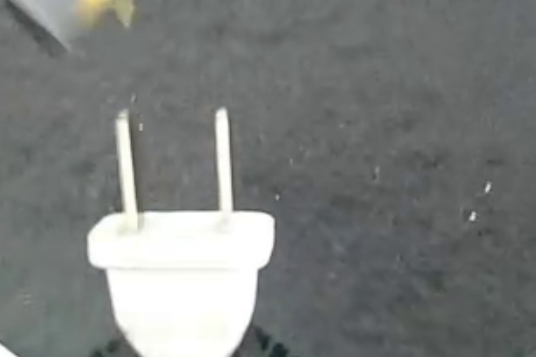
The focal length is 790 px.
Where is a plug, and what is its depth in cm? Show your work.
Position in the image: (181, 276)
Opposite edges: (103, 270), (255, 302)
Apparent size = √((255 − 103)² + (302 − 270)²) = 155 px
Real size ≈ 2.3 cm
Depth = focal length × real size / apparent size = 790 × 2.3 / 155 = 11.7 cm
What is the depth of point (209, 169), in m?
0.221
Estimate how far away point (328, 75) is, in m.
0.236
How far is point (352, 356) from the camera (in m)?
0.203
